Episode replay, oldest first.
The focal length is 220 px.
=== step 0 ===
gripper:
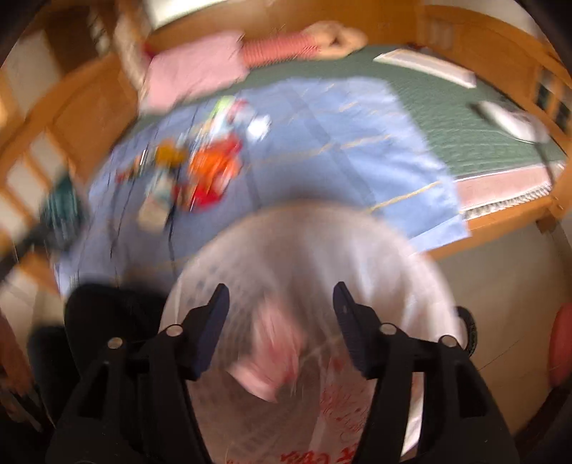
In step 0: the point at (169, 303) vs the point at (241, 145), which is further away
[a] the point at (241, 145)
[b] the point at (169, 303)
[a] the point at (241, 145)
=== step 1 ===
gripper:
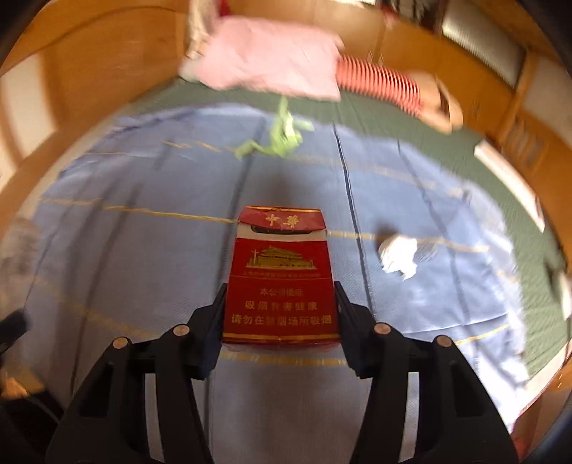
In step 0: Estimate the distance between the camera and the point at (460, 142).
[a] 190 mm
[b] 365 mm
[b] 365 mm
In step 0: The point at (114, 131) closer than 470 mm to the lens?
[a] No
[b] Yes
[a] No
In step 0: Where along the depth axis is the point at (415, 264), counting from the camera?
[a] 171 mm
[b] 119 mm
[a] 171 mm
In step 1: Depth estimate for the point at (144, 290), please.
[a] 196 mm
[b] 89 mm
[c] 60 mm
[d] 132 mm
[a] 196 mm
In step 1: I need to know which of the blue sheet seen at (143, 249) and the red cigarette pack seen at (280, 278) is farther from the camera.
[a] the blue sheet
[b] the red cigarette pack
[a] the blue sheet
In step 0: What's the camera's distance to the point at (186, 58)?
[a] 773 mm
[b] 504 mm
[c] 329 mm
[a] 773 mm
